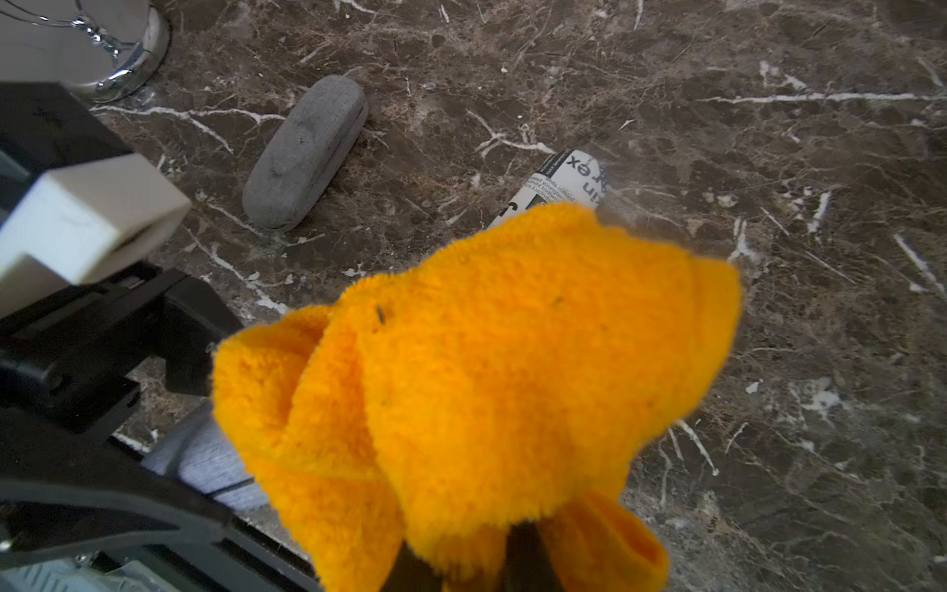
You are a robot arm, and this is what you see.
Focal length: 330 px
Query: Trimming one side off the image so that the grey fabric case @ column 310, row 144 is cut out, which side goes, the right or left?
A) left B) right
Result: A
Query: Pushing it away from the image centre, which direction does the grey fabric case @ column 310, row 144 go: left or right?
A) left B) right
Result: A
